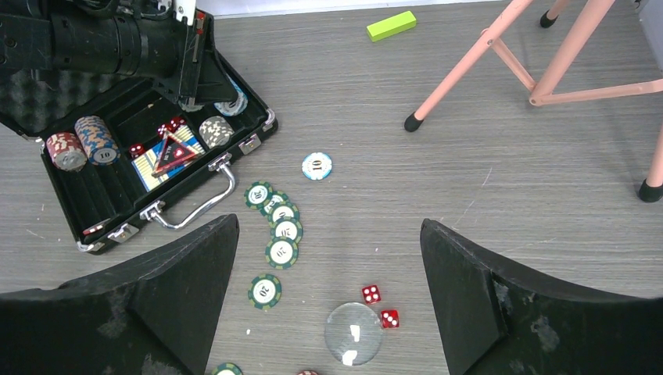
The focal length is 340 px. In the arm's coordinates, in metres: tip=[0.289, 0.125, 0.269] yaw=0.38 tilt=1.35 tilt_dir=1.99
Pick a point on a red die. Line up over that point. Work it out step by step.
Red die: pixel (369, 292)
Going straight down, the gripper lands at: (366, 304)
Error right in the picture ≈ 0.004 m
Error up in the picture ≈ 0.012 m
Picture right, in the arm's axes = (cos(yaw), sin(yaw)) = (cos(0.38), sin(0.38)) = (0.929, 0.371)
Picture up, in the arm's axes = (-sin(yaw), cos(yaw)) = (-0.371, 0.929)
Move = error right × picture right + error up × picture up = 0.004 × (0.929, 0.371) + 0.012 × (-0.371, 0.929) = (-0.001, 0.013) m
Goal = tip + move = (0.289, 0.125) + (-0.001, 0.013) = (0.288, 0.138) m
Length of the move = √((-0.001)² + 0.013²) = 0.013 m
Lined up before the move (within 0.02 m)? 0.013 < 0.02, so yes
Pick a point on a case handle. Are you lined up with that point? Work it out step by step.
Case handle: pixel (220, 166)
Going straight down, the gripper lands at: (366, 304)
Error right in the picture ≈ -0.181 m
Error up in the picture ≈ 0.169 m
Picture right, in the arm's axes = (cos(yaw), sin(yaw)) = (cos(0.38), sin(0.38)) = (0.929, 0.371)
Picture up, in the arm's axes = (-sin(yaw), cos(yaw)) = (-0.371, 0.929)
Move = error right × picture right + error up × picture up = -0.181 × (0.929, 0.371) + 0.169 × (-0.371, 0.929) = (-0.231, 0.090) m
Goal = tip + move = (0.289, 0.125) + (-0.231, 0.090) = (0.058, 0.215) m
Length of the move = √((-0.231)² + 0.090²) = 0.248 m
Lined up (within 0.02 m)? 0.248 ≥ 0.02, so no
